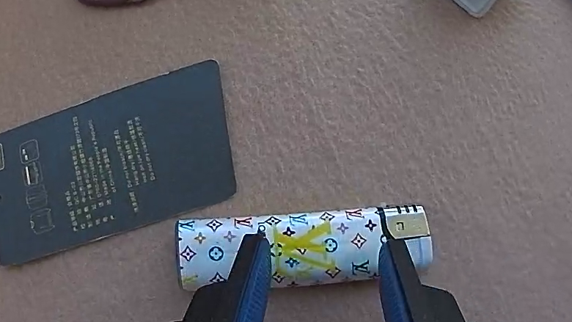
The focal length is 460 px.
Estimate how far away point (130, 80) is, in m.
0.162
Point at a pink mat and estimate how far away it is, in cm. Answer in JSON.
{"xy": [396, 108], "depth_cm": 17.3}
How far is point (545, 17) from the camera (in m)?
0.201
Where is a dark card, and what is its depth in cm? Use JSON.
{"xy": [110, 163], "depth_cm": 15.0}
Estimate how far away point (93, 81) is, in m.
0.159
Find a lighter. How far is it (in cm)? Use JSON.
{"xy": [304, 251], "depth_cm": 14.0}
